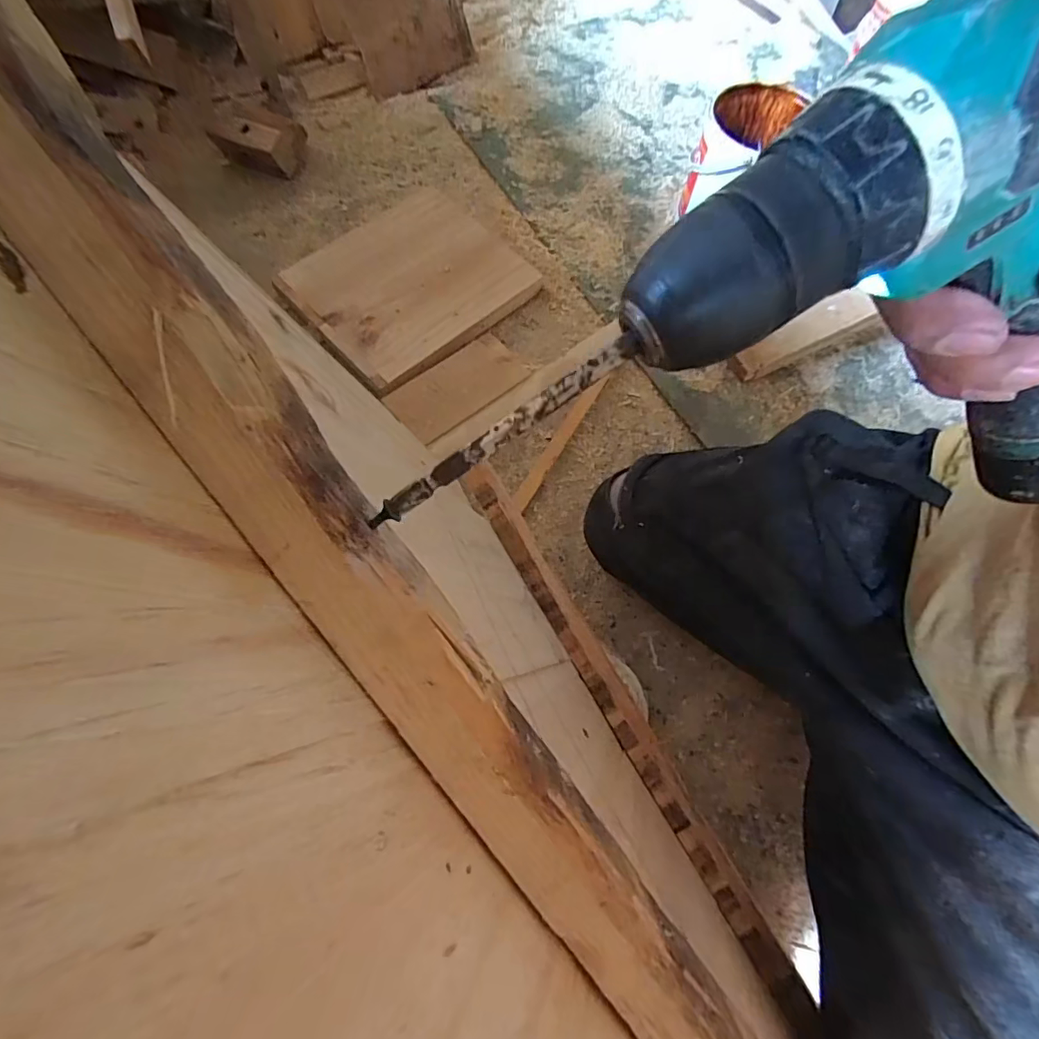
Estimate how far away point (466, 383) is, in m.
0.748
